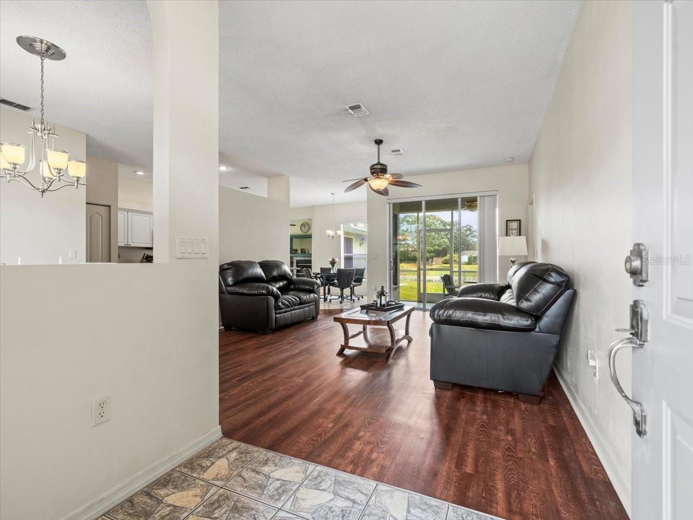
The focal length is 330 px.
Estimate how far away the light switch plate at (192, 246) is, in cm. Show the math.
Opposite edges: (175, 247), (209, 247)
Physical size ≈ 19.0 cm
Size in pixels = 209 - 175 = 34 px
Distance from the camera = focal length × physical size / size in pixels = 330 × 19.0 / 34 = 184.4 cm
